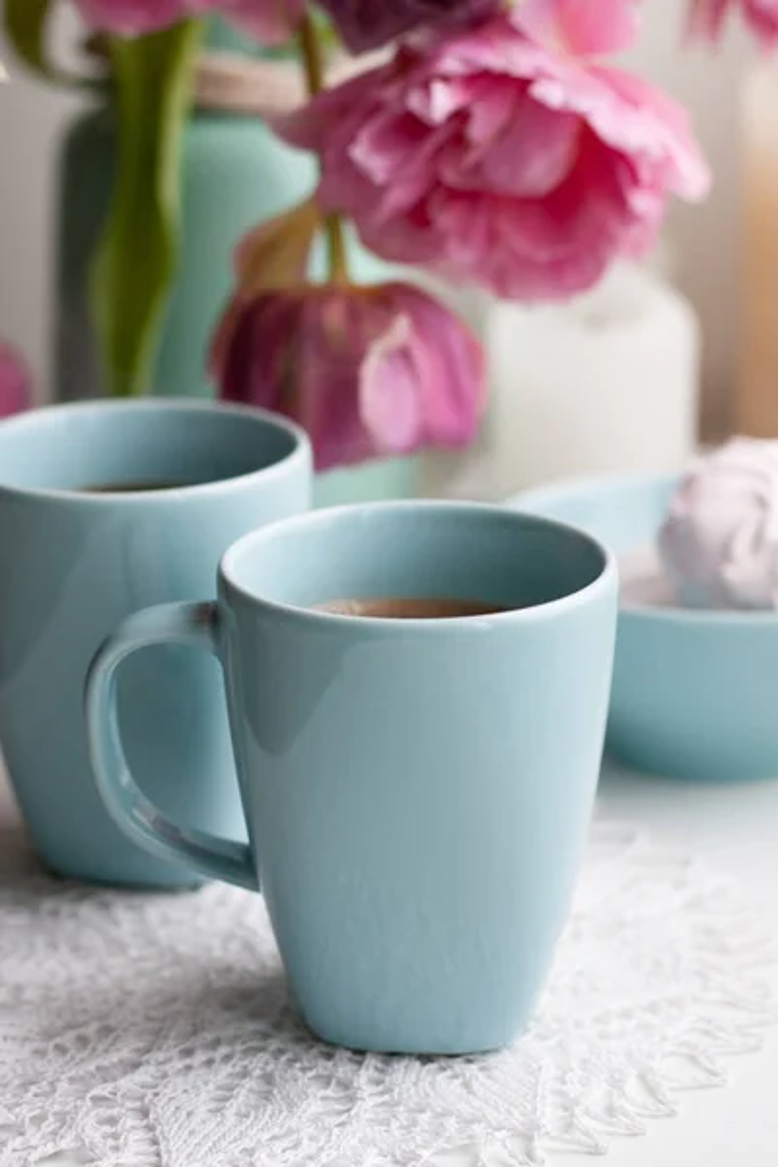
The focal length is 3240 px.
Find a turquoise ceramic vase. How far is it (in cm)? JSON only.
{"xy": [205, 263], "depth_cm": 105.0}
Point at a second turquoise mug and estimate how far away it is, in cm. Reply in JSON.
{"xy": [395, 759], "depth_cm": 69.4}
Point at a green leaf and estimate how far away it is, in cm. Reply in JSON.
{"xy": [142, 203], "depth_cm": 100.4}
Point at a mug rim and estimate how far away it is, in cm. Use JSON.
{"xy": [413, 623], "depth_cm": 68.6}
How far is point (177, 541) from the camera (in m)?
0.77
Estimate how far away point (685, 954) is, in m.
0.78
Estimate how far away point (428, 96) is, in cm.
81.2
